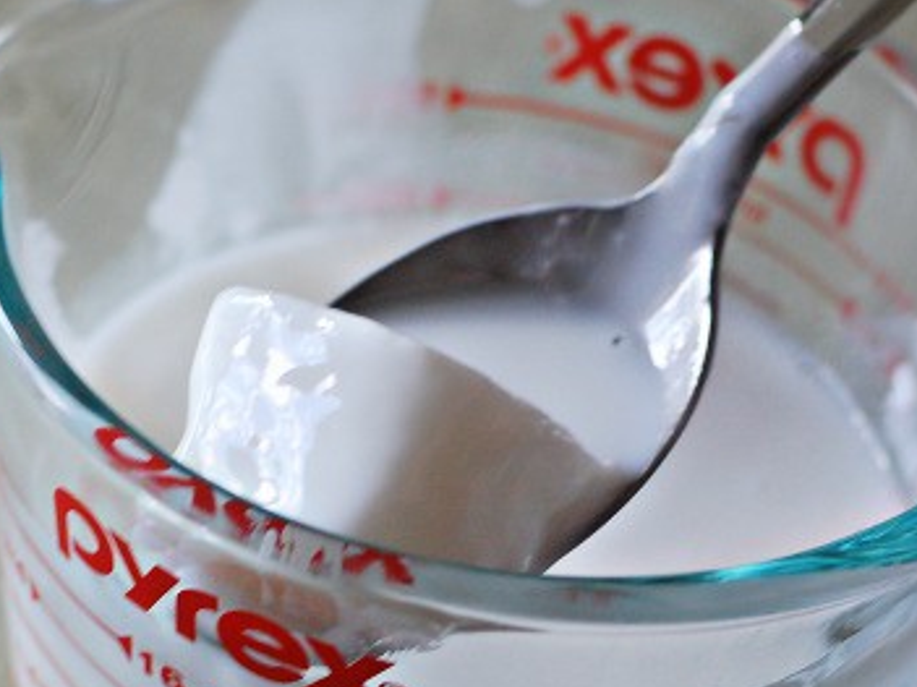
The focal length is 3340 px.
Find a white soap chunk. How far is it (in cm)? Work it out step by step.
Location: (382, 437)
Edges: (194, 364), (591, 521)
Apparent size = sqrt((591 - 194)^2 + (521 - 364)^2) = 427 px
True size ≈ 4.4 cm
Distance = focal length * true size / apparent size = 3340 * 4.4 / 427 = 34.4 cm
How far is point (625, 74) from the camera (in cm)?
42.2
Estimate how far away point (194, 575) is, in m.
0.327
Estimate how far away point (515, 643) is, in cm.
32.4
